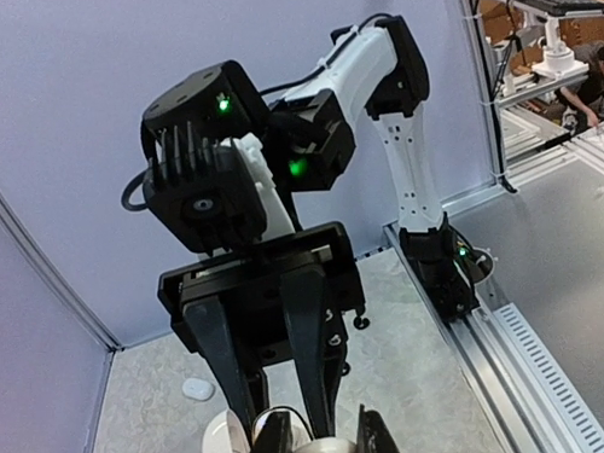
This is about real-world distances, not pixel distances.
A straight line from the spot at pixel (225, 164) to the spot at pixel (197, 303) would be 8 cm long.
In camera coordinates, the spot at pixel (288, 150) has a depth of 28 cm.
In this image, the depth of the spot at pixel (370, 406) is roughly 57 cm.
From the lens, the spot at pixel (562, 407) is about 43 cm away.
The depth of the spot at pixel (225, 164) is 13 cm.
